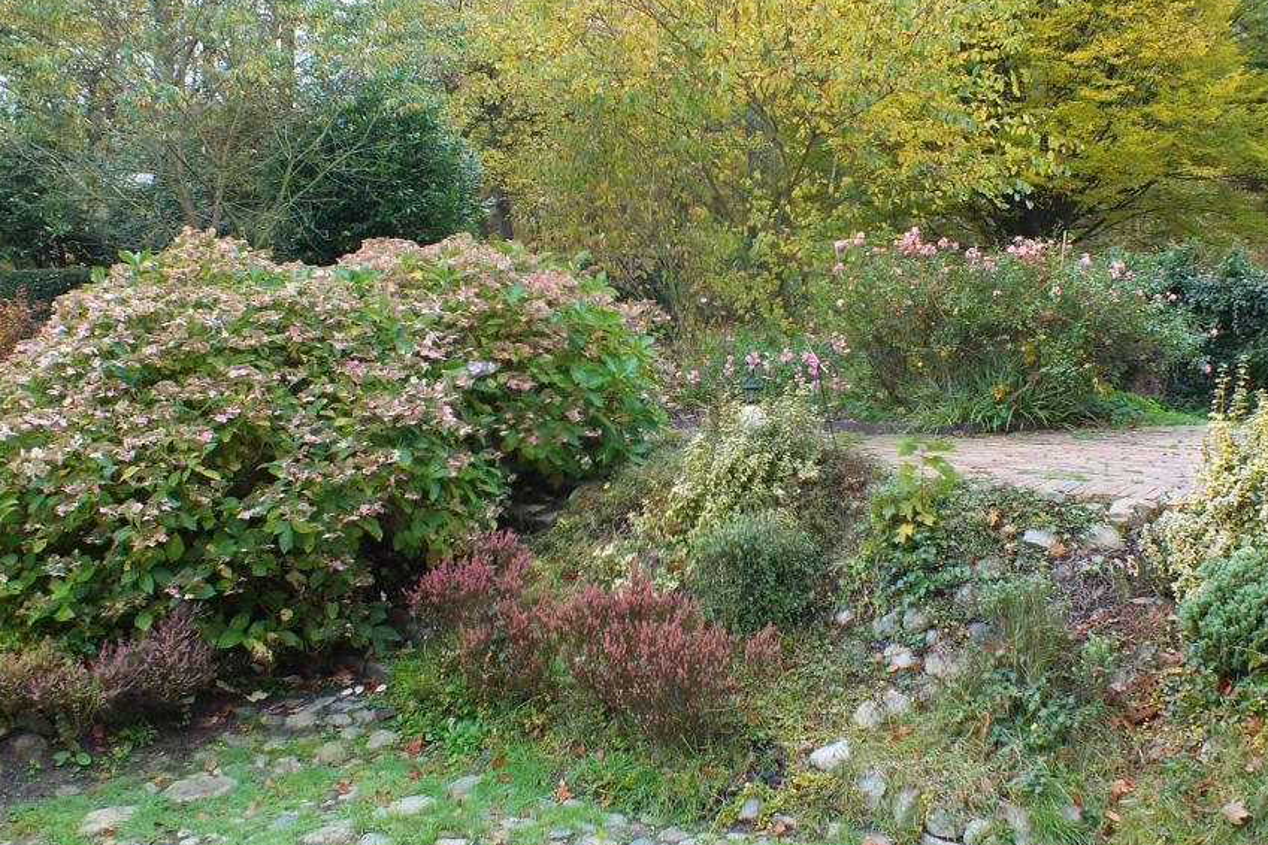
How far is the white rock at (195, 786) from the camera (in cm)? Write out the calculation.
Edge pixels: (163, 794), (234, 780)
Physical size ~ 25.8 cm
Apparent size = sqrt((234 - 163)**2 + (794 - 780)**2) = 72 px
Focal length ~ 1100 px
Depth = focal length * physical size / apparent size = 1100 * 25.8 / 72 = 394.2 cm
